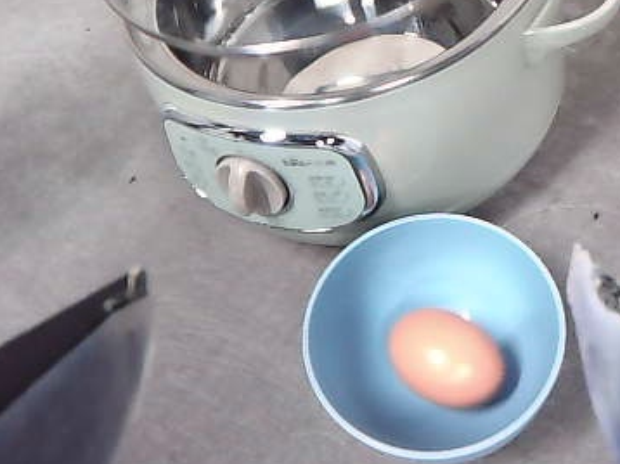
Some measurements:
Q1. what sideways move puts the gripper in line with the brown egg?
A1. Right 0.04 metres.

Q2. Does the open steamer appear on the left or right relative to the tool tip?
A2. Right.

